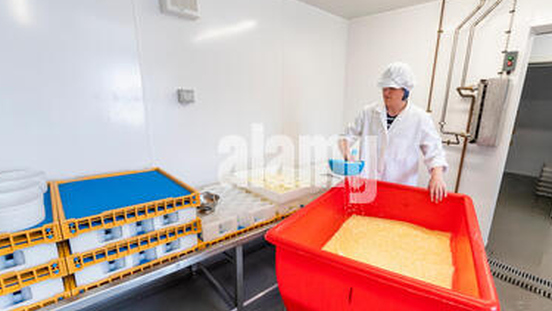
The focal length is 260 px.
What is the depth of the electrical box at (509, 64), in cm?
221.3
